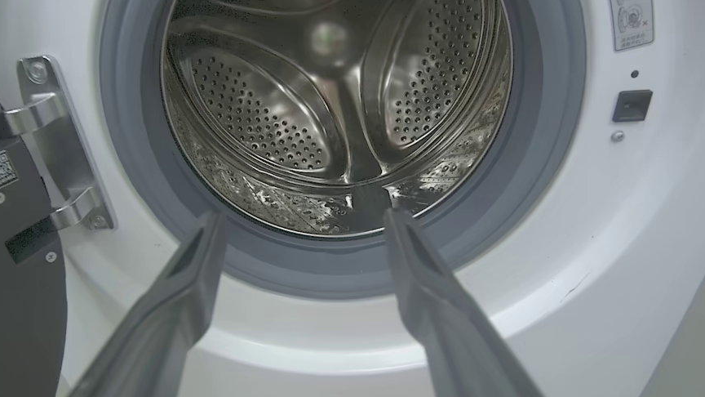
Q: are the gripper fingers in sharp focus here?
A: No, the gripper fingers in the foreground look blurry.
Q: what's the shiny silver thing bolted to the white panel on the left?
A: A metal door hinge
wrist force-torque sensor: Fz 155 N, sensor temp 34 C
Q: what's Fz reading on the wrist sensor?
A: Fz is reading 155 N.
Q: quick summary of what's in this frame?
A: A two-fingered gripper is in front of an open front-loading washing machine with an empty-looking metal drum.
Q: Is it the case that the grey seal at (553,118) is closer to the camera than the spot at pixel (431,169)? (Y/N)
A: Y
